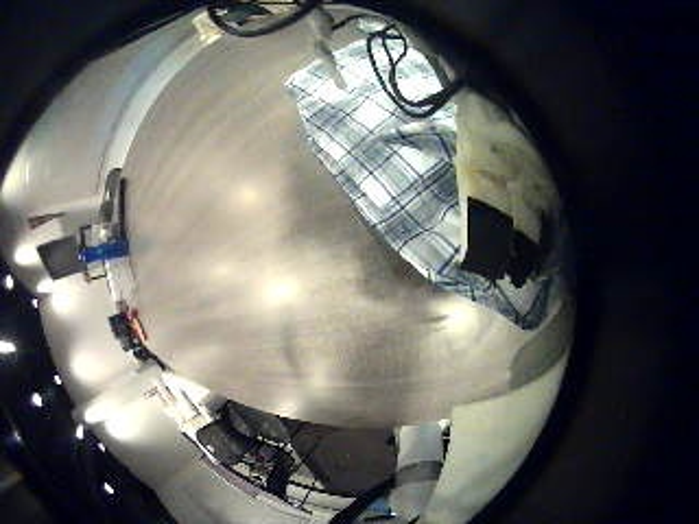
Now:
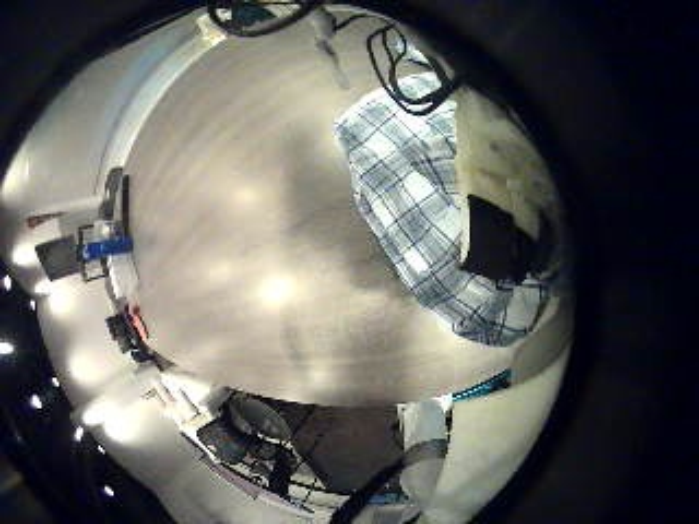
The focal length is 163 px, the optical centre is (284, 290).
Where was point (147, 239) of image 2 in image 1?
[143, 241]
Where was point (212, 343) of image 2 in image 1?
[210, 347]
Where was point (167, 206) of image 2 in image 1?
[163, 208]
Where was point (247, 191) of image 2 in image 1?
[242, 192]
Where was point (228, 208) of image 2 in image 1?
[223, 211]
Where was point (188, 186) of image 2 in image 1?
[184, 188]
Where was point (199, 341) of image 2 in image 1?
[197, 345]
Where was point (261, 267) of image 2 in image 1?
[257, 272]
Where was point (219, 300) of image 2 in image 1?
[216, 304]
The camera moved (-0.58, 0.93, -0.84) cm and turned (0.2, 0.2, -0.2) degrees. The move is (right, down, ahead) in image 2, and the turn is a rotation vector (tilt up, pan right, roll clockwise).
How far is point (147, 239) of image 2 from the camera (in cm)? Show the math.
Same point in image 1: (143, 241)
Lens distortion: too large to triangulate
Depth by eye ≈ 45.0 cm
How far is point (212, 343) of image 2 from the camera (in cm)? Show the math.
Same point in image 1: (210, 347)
Lens distortion: small
Corrected for the turn = (210, 347) rotated by (-0.2, -0.2, 0.2) degrees = (209, 347)
Parallax in y = 347 − 343 = 4 px, too small to triangulate
Depth by eye ≈ 38.1 cm
